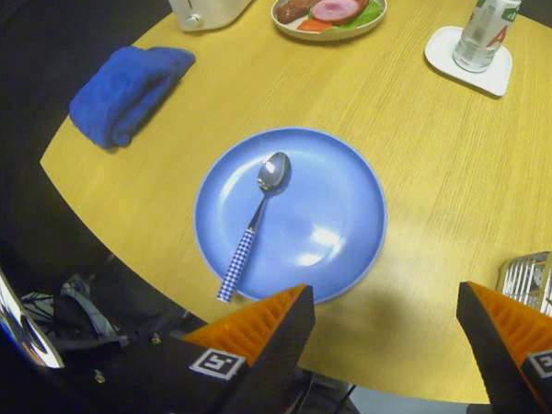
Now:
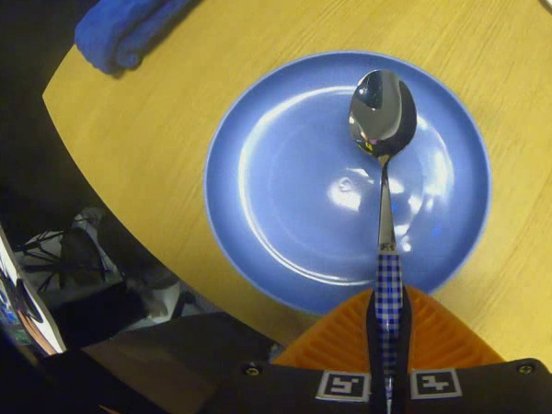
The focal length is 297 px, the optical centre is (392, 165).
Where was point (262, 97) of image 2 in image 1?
[224, 167]
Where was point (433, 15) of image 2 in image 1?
[340, 94]
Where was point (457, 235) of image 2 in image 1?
[361, 254]
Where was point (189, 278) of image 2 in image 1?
[183, 299]
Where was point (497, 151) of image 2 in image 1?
[391, 187]
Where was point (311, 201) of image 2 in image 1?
[265, 233]
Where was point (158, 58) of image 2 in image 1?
[144, 135]
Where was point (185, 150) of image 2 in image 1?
[174, 205]
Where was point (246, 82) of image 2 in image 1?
[213, 155]
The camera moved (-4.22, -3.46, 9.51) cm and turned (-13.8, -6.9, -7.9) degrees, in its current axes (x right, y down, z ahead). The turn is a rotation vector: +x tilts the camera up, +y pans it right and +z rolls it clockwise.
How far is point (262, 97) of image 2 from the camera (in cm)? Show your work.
Match in image 1: (224, 167)
Lens distortion: too large to triangulate
Estimated depth ~ 19.7 cm
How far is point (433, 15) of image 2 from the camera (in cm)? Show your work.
Match in image 1: (340, 94)
Lens distortion: too large to triangulate
Estimated depth ~ 24.3 cm
